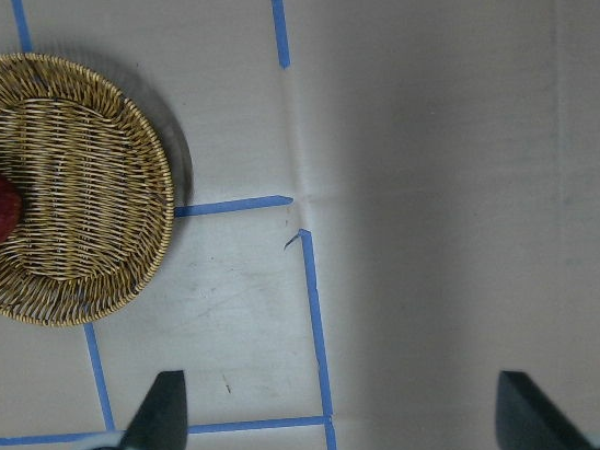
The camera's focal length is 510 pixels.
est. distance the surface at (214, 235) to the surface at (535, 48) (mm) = 334
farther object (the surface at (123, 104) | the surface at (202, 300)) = surface at (202, 300)
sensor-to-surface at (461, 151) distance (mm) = 465
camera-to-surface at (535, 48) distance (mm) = 438
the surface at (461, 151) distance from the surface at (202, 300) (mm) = 288
